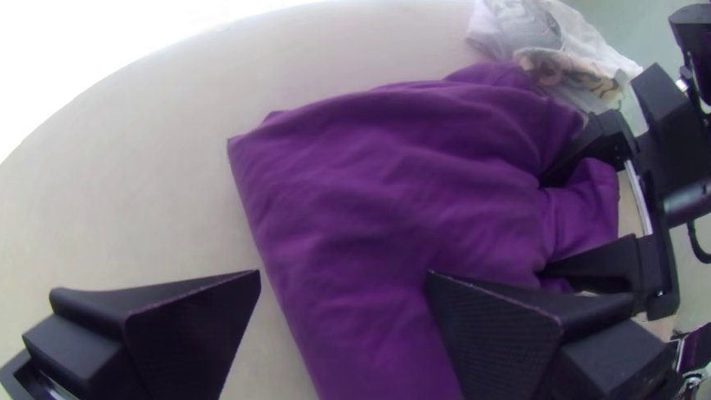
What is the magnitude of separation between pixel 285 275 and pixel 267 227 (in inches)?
0.88

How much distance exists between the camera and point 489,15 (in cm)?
27.0

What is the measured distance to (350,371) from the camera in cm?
9.2

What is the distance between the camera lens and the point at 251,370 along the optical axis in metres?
0.120

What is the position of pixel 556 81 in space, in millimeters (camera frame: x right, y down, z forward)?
(240, -142, 250)

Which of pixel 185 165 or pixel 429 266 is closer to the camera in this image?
pixel 429 266

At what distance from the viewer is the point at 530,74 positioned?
0.248 m

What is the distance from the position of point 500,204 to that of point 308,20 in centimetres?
24.2

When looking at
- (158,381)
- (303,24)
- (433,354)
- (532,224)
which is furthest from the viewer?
(303,24)

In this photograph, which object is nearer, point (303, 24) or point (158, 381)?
point (158, 381)

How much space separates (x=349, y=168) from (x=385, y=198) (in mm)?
19

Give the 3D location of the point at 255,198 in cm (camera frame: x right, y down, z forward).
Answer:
(-4.4, -0.1, 11.8)

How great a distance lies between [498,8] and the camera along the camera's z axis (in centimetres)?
26.0

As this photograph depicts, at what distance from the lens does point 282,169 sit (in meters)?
0.118

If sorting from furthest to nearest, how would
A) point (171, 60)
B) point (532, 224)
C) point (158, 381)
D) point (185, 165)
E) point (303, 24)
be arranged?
point (303, 24) > point (171, 60) > point (185, 165) > point (532, 224) > point (158, 381)

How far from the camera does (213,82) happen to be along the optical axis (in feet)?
0.605

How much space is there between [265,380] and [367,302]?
7.8cm

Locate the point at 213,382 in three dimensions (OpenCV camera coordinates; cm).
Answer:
(-4.3, 5.6, 6.5)

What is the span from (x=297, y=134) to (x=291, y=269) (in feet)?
0.199

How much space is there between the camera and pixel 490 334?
0.213ft

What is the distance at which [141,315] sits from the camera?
0.041 m

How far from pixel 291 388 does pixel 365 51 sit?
26.1 cm

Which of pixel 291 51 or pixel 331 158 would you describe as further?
pixel 291 51
